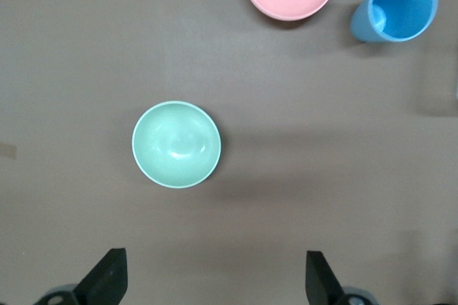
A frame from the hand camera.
Input: How far is the blue cup at column 399, row 9 in front of your fingers, counting only the direction they point? No need to be exact. Spell it out.
Output: two hundred ninety-three millimetres
Input: By how much, and which way, is the green bowl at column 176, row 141 off to the side of the gripper? No need to be exact. Spell it out.
Output: eighty-nine millimetres to the left
Input: Could you tell me the side and height adjustment to line the gripper up with the blue cup at column 399, row 9? No need to be exact. Spell it out.
Output: two hundred forty-two millimetres to the right; two hundred twenty-three millimetres up
Input: What's the gripper-frame vertical offset between the gripper's line and the green bowl? No need to be exact. Spell it out.
Output: twenty-eight millimetres up
